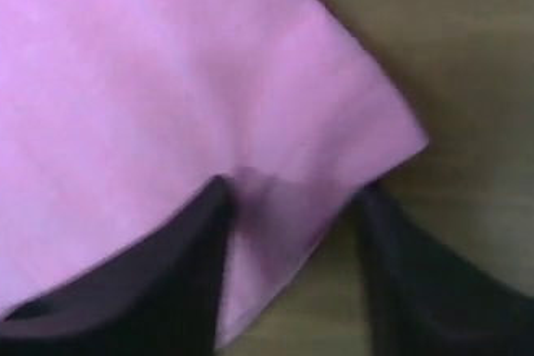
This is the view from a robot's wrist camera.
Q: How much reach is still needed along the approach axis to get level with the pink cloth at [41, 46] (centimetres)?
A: Still 2.9 cm.
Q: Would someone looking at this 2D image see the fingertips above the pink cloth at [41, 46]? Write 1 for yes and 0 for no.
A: 0.
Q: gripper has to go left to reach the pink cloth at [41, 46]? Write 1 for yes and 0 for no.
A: 1
